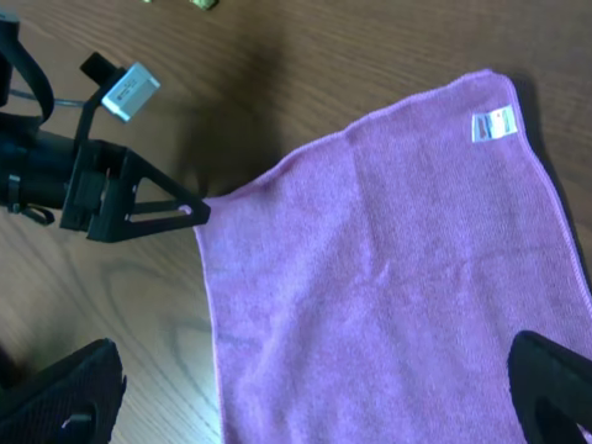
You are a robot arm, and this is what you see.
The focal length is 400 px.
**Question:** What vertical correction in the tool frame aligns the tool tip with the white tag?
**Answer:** up by 9 millimetres

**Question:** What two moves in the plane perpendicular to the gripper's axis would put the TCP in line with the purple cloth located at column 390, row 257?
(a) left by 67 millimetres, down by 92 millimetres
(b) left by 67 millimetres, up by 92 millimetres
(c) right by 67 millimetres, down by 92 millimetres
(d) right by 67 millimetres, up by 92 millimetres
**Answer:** (c)

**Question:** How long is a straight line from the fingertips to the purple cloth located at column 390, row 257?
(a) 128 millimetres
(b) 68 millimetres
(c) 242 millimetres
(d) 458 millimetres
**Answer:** (c)

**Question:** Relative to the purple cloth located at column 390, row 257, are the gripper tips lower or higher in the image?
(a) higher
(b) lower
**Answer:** (b)

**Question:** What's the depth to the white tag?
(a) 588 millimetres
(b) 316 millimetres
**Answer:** (b)

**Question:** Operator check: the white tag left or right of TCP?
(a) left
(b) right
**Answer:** (b)

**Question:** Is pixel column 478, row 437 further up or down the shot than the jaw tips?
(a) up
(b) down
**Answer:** (b)

